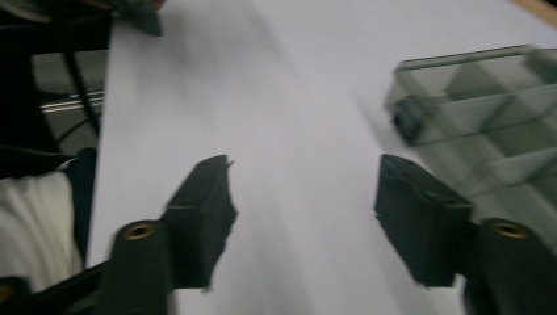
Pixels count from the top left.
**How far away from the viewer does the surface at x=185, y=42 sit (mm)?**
about 287 millimetres

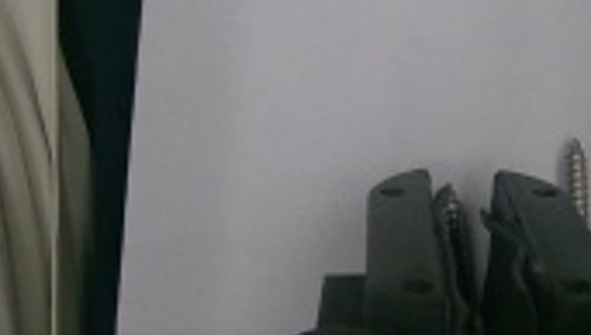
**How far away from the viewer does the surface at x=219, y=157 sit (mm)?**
about 115 millimetres

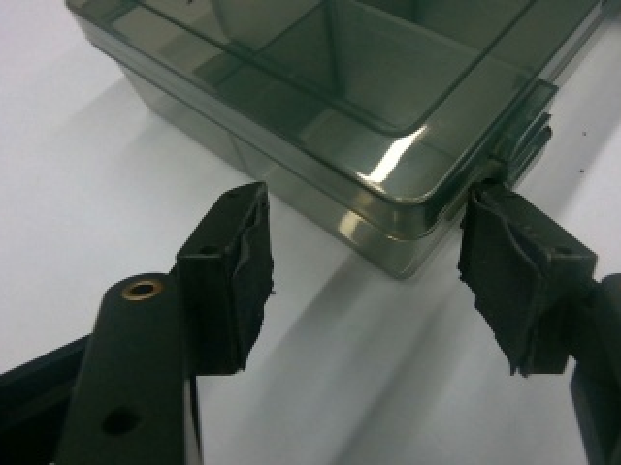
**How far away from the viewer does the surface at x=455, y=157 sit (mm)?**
about 87 millimetres

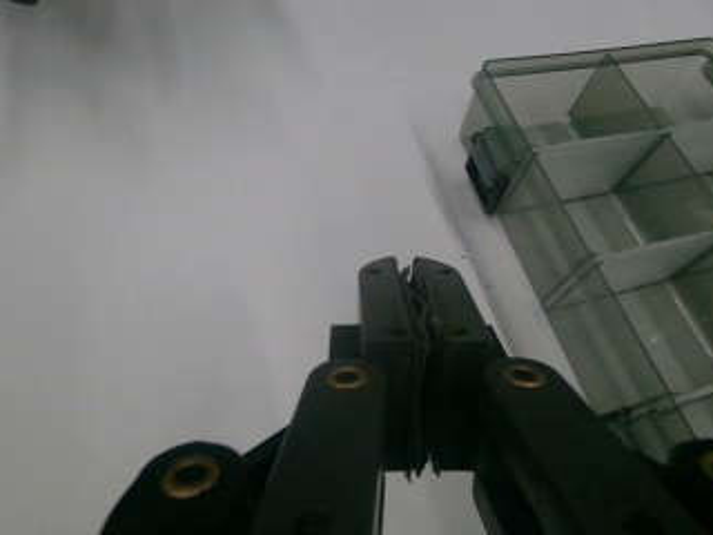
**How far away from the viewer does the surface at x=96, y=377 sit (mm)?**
about 166 millimetres

